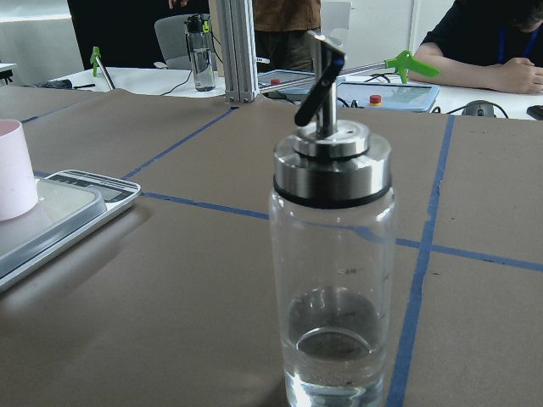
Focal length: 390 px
The distance from the camera to the surface at (281, 251) is 7.1 inches.
In this photo, of the surface at (297, 53) and the surface at (182, 352), the more distant one is the surface at (297, 53).
Of the two, the surface at (382, 328) and the surface at (97, 268), the one nearest the camera is the surface at (382, 328).
Between the surface at (446, 60) and the surface at (221, 127), the one that comes first in depth is the surface at (221, 127).
